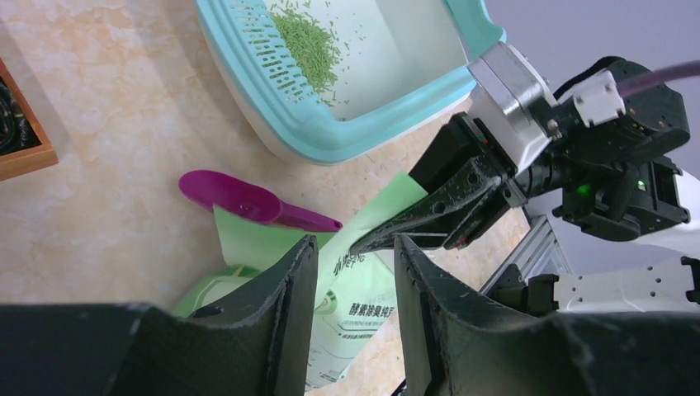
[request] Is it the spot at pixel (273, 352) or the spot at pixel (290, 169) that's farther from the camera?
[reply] The spot at pixel (290, 169).
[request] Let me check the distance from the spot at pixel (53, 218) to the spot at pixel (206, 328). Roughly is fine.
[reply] 42 cm.
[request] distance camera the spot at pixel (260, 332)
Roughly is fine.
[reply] 6 cm.
